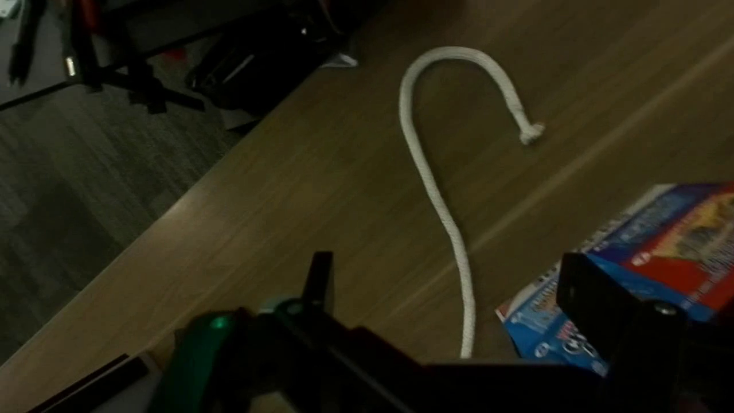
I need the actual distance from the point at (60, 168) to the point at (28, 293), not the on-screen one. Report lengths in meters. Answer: They're about 0.446 meters apart.
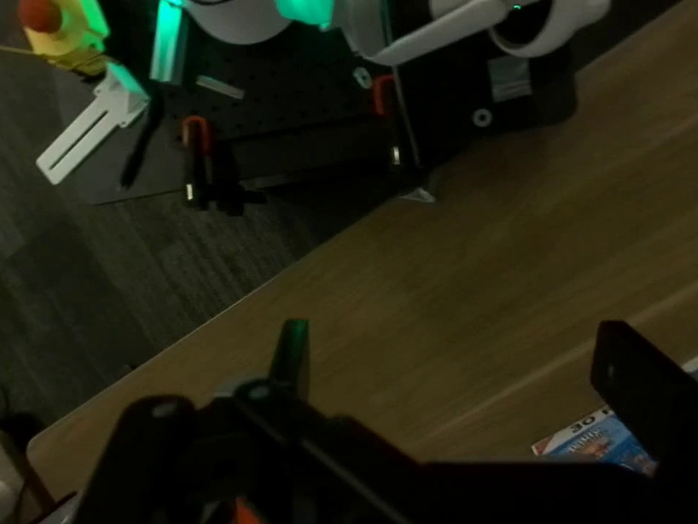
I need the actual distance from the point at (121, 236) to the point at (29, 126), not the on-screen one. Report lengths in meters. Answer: They're about 0.422 meters apart.
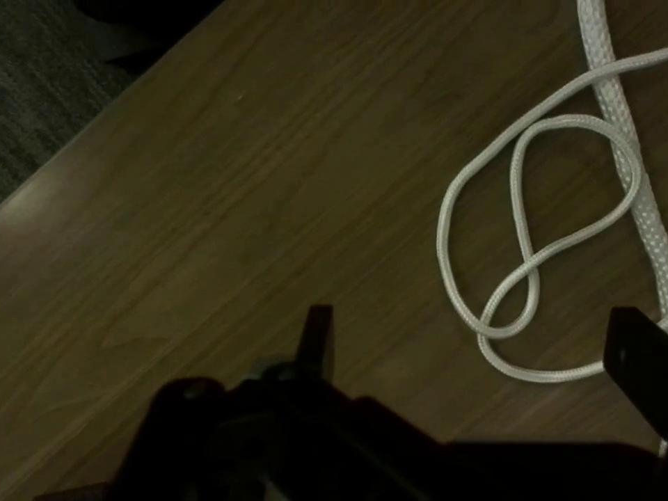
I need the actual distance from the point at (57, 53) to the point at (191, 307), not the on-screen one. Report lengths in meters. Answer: They're about 0.846 meters apart.
